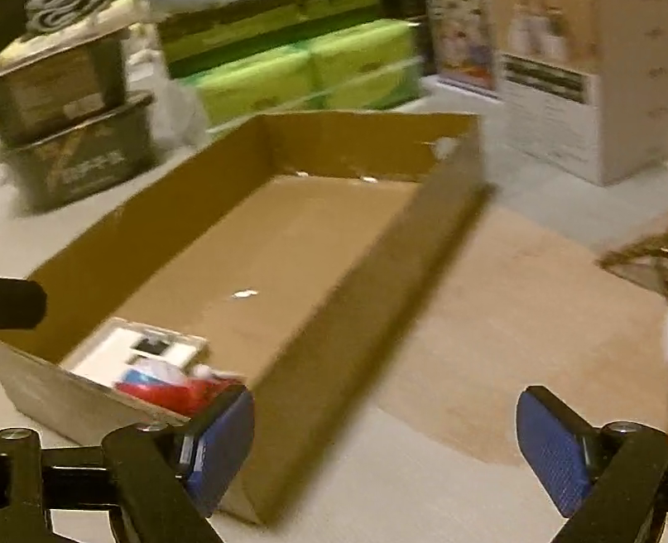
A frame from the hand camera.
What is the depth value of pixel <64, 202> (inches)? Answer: Roughly 25.5 inches
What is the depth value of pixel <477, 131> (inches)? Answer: Roughly 17.5 inches
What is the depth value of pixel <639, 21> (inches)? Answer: Roughly 15.3 inches
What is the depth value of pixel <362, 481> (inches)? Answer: Roughly 10.5 inches
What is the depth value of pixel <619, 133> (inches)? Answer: Roughly 16.9 inches
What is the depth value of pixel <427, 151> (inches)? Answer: Roughly 19.1 inches
